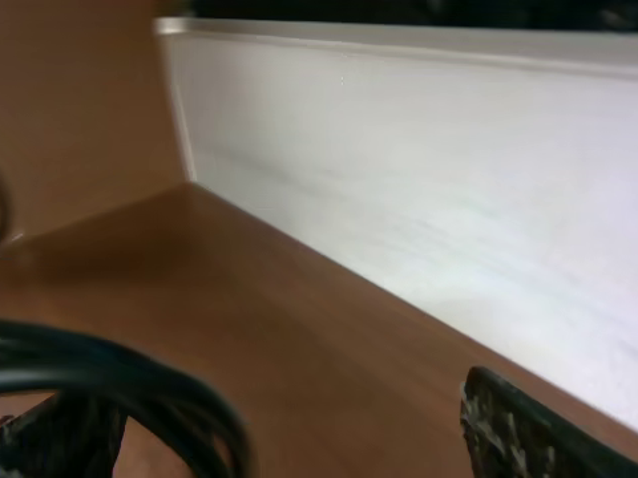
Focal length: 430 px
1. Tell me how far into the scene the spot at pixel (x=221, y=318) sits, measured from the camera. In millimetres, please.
Around 672 millimetres.
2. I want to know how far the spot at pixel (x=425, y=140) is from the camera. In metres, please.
Around 0.560 metres.
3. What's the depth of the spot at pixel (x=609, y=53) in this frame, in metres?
About 0.403 metres.
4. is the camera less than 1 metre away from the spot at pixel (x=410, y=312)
yep
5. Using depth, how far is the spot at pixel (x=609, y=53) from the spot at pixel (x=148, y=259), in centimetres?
I'd say 75.6 centimetres.
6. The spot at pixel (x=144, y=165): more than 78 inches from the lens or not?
nope
